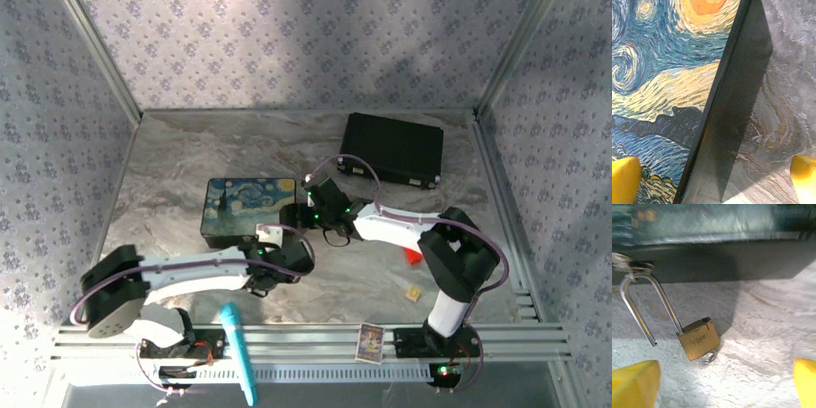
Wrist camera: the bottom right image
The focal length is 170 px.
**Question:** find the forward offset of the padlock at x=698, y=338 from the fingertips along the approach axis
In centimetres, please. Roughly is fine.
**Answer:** Approximately 4 cm.

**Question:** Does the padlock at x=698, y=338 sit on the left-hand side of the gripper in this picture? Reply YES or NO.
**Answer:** YES

